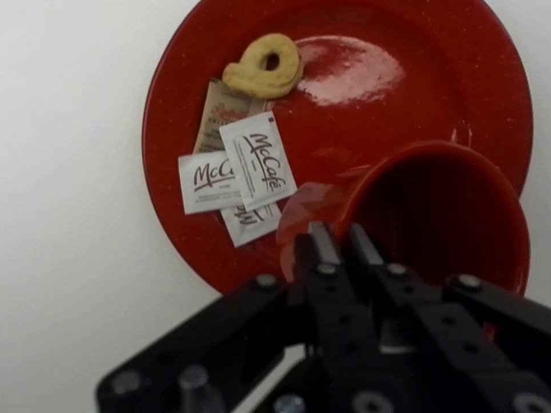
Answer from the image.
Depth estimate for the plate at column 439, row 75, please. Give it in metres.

Looks like 0.300 m.

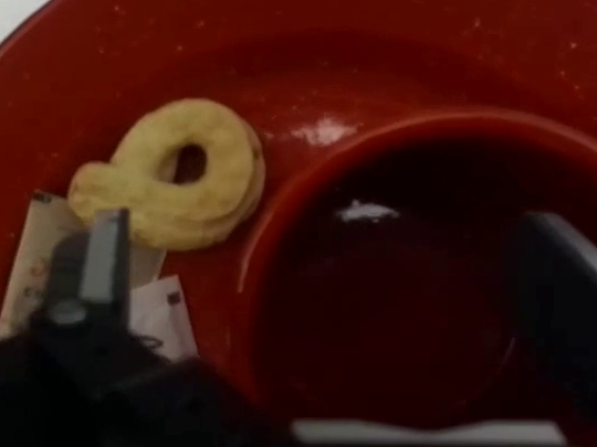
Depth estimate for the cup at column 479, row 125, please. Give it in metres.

Looks like 0.173 m.

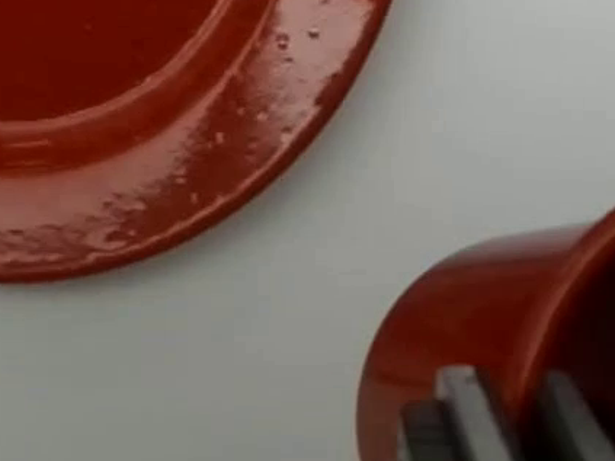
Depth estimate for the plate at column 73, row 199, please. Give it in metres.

Looks like 0.365 m.

